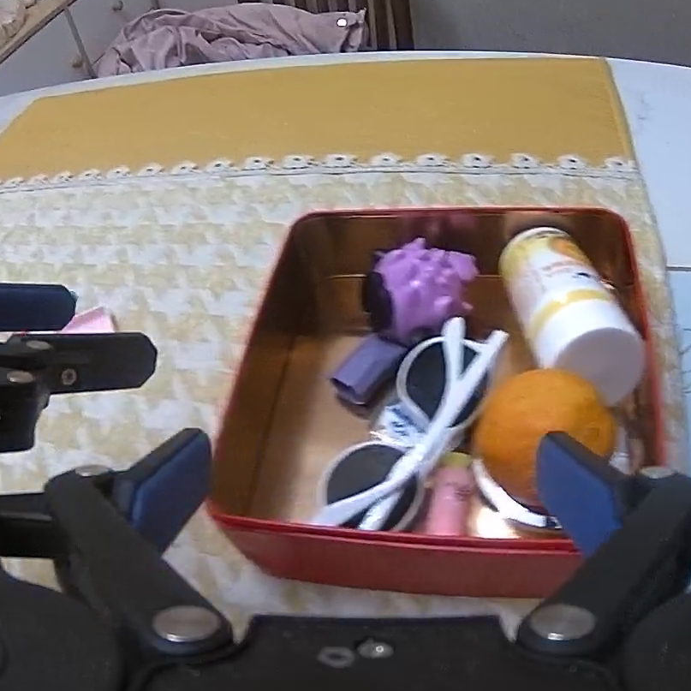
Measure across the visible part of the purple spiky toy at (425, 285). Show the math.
True size: about 6.3 cm
Endpoints: (367, 313), (474, 262)
Size in pixels = sqrt((474 - 367)^2 + (313 - 262)^2) = 119 px
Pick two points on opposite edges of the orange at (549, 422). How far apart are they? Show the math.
True size: about 4.9 cm
Endpoints: (484, 466), (597, 391)
Size in pixels = sqrt((597 - 484)^2 + (466 - 391)^2) = 136 px
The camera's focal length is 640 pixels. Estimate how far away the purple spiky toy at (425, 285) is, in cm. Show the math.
Depth = focal length * true size / size in pixels = 640 * 6.3 / 119 = 33.9 cm
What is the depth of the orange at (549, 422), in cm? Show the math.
Depth = focal length * true size / size in pixels = 640 * 4.9 / 136 = 23.1 cm
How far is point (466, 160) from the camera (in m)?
0.463
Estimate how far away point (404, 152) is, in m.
0.482
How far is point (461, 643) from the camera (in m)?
0.055
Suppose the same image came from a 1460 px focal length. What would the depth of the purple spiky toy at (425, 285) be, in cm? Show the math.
Depth = focal length * true size / size in pixels = 1460 * 6.3 / 119 = 77.3 cm
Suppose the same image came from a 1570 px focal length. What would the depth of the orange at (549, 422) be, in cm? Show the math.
Depth = focal length * true size / size in pixels = 1570 * 4.9 / 136 = 56.6 cm
